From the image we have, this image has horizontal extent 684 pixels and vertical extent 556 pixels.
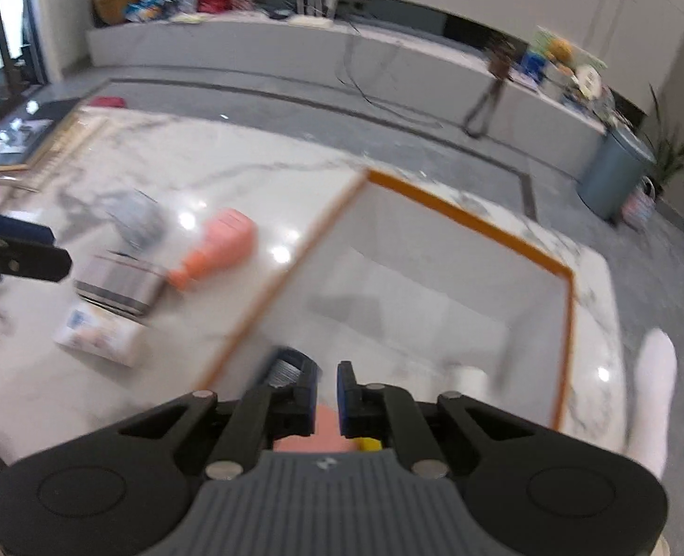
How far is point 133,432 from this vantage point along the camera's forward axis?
63 mm

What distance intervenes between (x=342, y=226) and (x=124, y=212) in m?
0.241

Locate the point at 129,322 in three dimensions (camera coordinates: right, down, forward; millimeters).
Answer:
(-191, 39, 275)

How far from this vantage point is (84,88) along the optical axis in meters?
1.482

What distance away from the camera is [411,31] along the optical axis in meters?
1.369

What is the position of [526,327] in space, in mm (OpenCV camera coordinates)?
(183, 47, 311)

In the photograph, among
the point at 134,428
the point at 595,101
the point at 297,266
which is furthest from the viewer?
the point at 595,101

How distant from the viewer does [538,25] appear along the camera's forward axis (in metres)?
1.106

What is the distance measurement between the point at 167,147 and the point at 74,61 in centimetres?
245.4

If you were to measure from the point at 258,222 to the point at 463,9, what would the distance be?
1.570 m

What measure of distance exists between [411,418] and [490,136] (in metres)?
1.650

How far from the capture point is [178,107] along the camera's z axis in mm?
1316

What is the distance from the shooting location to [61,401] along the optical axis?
0.238 metres

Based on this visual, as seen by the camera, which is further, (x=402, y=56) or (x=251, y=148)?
(x=402, y=56)

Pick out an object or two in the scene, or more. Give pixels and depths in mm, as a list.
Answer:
- box [474,218]: 283 mm
- flat tray [53,144]: 416 mm
- white packet [99,335]: 271 mm
- striped roll [118,284]: 295 mm

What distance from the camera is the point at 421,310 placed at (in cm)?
35.1

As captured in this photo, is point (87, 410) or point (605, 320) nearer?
point (87, 410)

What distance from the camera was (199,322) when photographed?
12.31 inches
